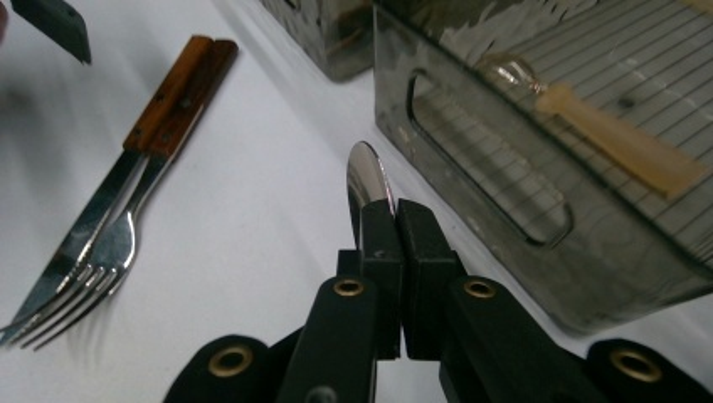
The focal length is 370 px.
**Question:** Please report the distance between the lens and the pale-handled utensil near (628,143).
A. 40 centimetres
B. 19 centimetres
C. 9 centimetres
D. 4 centimetres
**Answer:** B

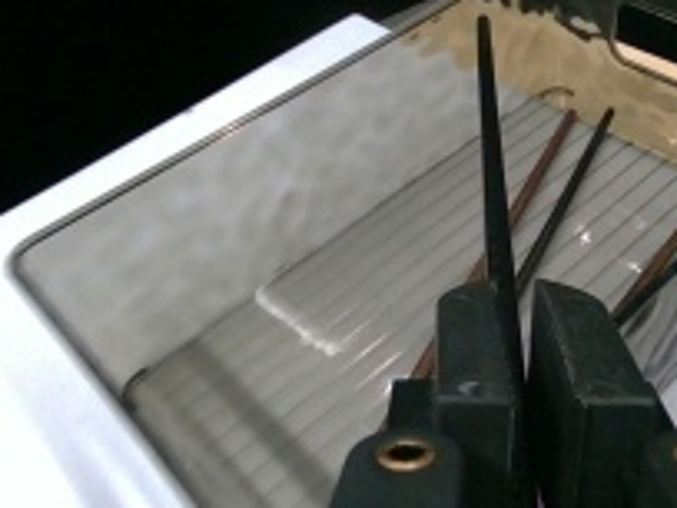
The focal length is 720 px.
**Question:** Please report the distance between the lens and the bin near (237,287).
A. 52 centimetres
B. 30 centimetres
C. 17 centimetres
**Answer:** B

